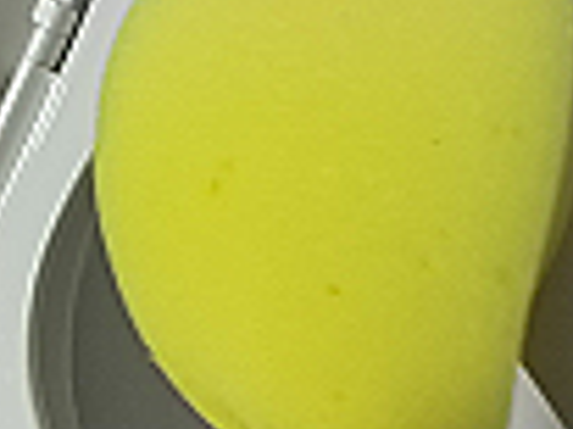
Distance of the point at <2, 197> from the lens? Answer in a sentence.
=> The estimated depth of the point at <2, 197> from the camera is 318 millimetres.
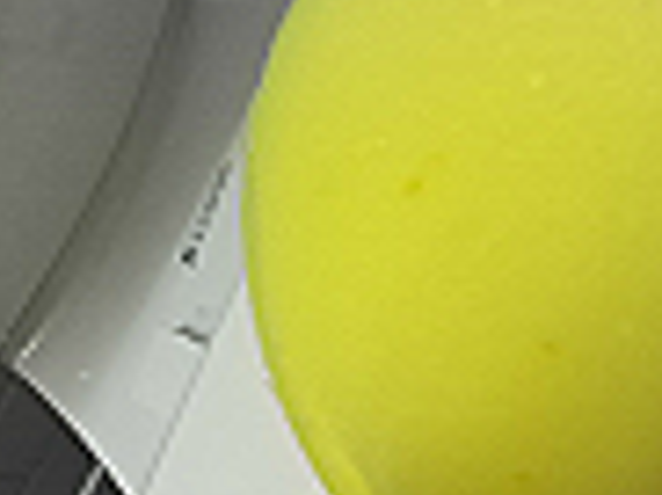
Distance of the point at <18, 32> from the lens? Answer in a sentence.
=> The estimated depth of the point at <18, 32> from the camera is 281 millimetres.
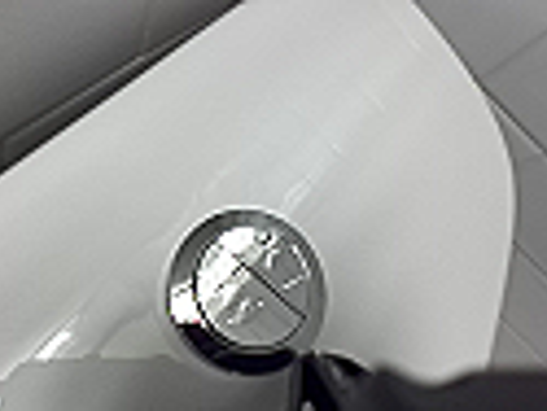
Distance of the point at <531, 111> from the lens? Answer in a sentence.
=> The estimated depth of the point at <531, 111> from the camera is 312 millimetres.
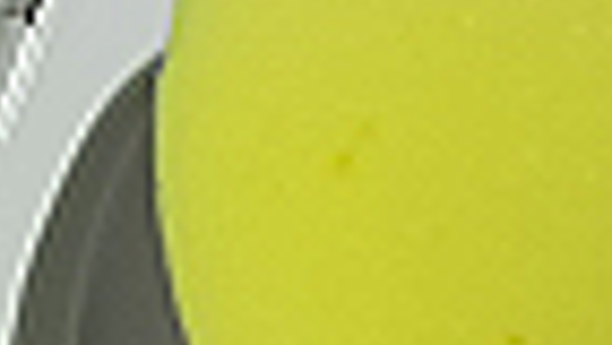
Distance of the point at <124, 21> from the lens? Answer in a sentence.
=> The estimated depth of the point at <124, 21> from the camera is 324 millimetres.
